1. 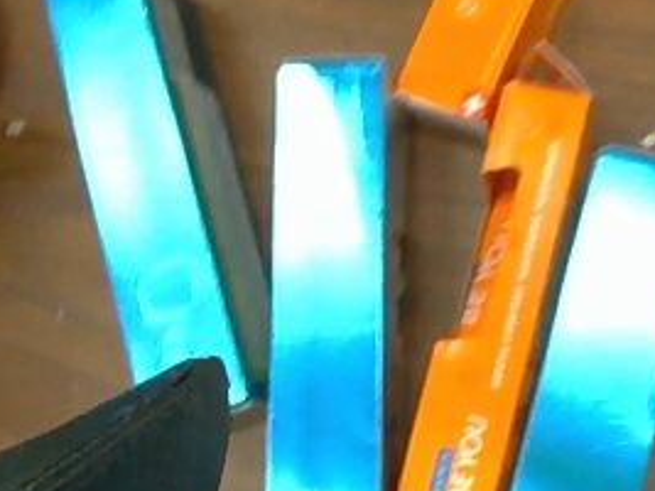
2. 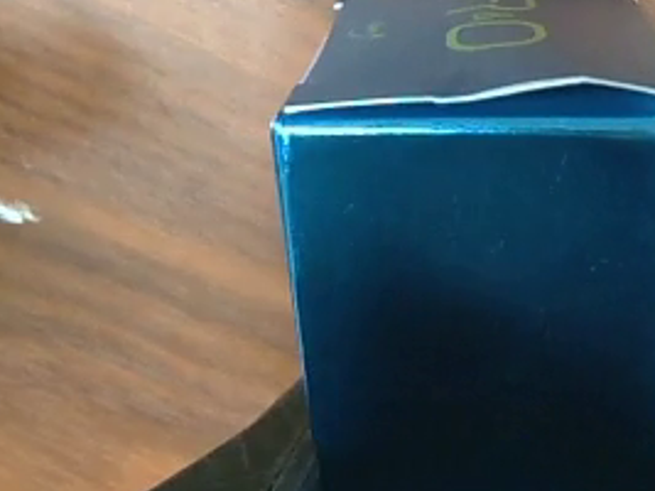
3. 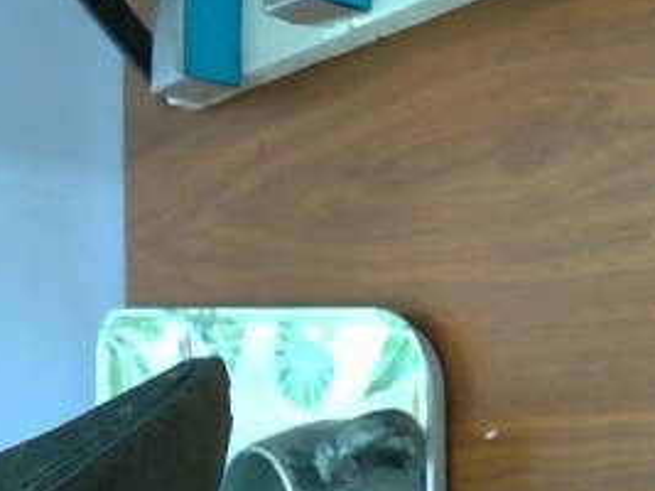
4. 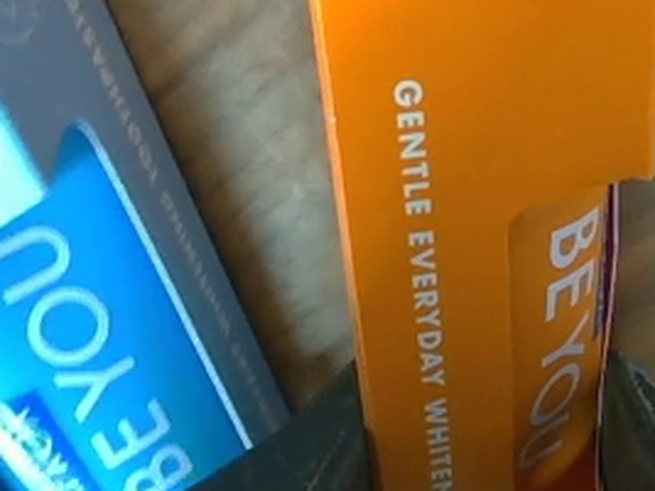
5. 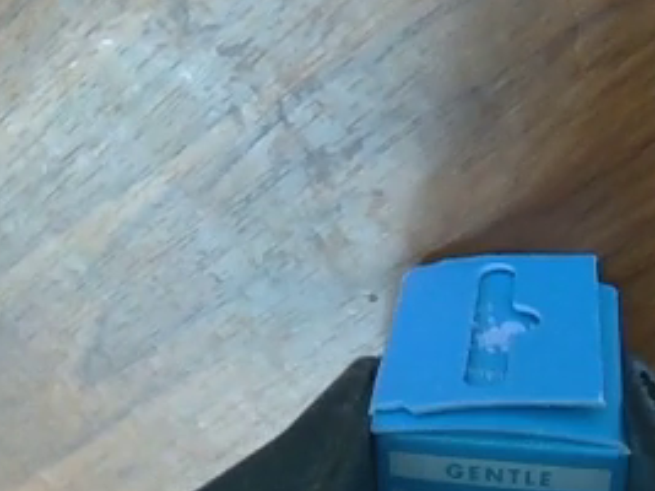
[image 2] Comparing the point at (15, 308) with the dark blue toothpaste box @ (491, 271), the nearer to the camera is the dark blue toothpaste box @ (491, 271).
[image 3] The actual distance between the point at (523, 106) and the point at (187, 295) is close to 37.7 cm.
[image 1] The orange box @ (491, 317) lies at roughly 32.8 cm from the camera.
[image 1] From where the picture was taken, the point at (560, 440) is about 29.9 cm away.
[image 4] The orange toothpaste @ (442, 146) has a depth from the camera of 9.4 cm.
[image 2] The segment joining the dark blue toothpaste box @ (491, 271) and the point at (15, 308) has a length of 10.0 cm.
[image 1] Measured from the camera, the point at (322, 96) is 35.3 cm away.
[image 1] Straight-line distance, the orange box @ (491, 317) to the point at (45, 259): 20.6 cm.
